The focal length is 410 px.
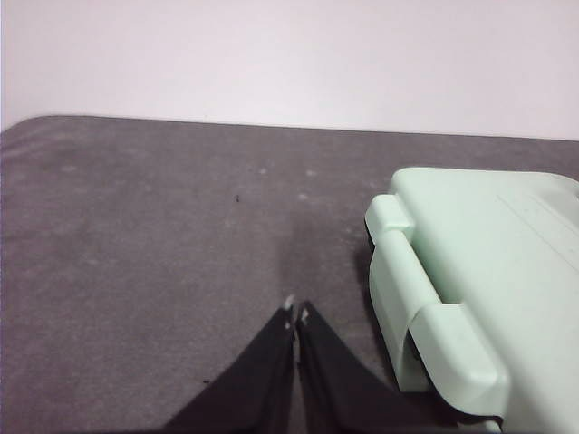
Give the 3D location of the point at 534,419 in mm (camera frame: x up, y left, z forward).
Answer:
(-78, -94, 157)

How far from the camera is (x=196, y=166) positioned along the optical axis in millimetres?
529

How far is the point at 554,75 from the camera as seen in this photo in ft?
2.261

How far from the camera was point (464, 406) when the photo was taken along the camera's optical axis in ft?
0.576

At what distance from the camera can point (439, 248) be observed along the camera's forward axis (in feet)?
0.812

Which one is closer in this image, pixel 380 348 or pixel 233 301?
pixel 380 348

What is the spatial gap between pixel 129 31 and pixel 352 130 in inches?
14.87

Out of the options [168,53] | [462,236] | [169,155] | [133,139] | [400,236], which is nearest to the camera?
[462,236]

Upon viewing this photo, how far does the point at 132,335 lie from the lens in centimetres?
28.1

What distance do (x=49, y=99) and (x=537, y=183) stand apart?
68.2cm

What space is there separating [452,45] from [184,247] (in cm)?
54.6

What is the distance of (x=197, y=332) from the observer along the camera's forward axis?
11.30 inches

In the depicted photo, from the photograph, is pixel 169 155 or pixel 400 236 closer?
pixel 400 236

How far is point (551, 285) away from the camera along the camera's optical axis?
0.213 metres

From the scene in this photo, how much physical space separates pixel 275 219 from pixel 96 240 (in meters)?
0.167

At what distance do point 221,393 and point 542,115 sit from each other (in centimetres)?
82.2

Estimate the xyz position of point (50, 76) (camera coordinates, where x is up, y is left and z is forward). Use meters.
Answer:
(0.215, 0.366, 0.640)

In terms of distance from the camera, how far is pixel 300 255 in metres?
0.372

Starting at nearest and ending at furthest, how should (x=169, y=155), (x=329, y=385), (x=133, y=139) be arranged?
(x=329, y=385), (x=169, y=155), (x=133, y=139)

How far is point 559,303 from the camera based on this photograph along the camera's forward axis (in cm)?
20.1

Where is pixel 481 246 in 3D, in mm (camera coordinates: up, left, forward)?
(-18, -114, 243)

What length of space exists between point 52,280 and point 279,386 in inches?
11.76

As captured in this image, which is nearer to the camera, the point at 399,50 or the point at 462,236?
the point at 462,236
